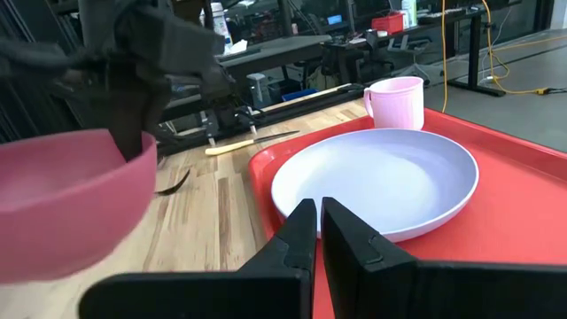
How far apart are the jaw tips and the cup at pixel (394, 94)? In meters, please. Approximately 0.403 meters.
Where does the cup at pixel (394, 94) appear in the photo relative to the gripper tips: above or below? Above.
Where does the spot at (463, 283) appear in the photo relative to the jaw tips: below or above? Below.
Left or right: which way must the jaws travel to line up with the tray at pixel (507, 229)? Right.
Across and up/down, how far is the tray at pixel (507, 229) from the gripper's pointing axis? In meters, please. 0.205 meters to the right; 0.107 meters down.
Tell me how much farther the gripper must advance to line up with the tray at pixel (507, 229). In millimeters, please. Approximately 145 millimeters.
